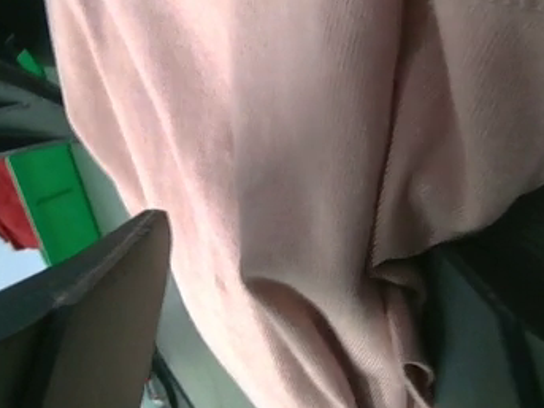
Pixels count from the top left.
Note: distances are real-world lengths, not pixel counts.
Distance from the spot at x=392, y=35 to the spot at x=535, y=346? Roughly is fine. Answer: 49 millimetres
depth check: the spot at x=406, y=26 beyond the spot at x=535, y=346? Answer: yes
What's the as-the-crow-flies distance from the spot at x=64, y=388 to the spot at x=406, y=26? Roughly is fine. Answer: 71 millimetres
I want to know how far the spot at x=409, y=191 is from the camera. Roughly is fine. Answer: 107 millimetres
